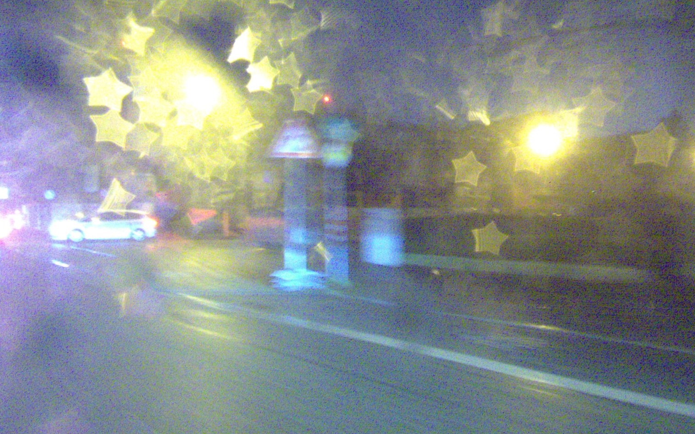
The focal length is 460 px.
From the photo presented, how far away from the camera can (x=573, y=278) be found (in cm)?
943

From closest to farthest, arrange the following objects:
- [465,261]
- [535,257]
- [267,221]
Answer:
[535,257]
[465,261]
[267,221]

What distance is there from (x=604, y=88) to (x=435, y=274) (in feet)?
16.9

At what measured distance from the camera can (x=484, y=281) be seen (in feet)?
32.0

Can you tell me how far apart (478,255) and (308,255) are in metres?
5.83

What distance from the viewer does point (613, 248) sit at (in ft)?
30.4

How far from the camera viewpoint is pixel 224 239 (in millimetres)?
28402

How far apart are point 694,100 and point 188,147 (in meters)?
34.6

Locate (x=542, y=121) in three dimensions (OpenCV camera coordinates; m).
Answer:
(24.11, -11.57, 56.76)

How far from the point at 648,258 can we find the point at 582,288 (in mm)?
1402

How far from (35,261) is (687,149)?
60.8 feet

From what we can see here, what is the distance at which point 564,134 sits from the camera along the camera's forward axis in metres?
58.5

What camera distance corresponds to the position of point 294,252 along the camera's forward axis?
648 inches

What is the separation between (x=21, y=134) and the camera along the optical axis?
105ft

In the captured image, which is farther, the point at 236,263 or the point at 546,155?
the point at 546,155

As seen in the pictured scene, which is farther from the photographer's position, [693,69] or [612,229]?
[612,229]

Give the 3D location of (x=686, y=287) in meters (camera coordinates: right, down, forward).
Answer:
(5.55, 1.12, 7.65)

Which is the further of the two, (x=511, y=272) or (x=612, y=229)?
(x=511, y=272)

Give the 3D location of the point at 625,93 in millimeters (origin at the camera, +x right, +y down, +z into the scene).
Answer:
(5151, -2238, 8520)

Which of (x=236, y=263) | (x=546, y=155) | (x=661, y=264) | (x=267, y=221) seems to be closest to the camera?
(x=661, y=264)

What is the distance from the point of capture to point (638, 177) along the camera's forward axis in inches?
495

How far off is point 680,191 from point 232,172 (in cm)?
3141

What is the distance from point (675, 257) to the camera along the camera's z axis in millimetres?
8612
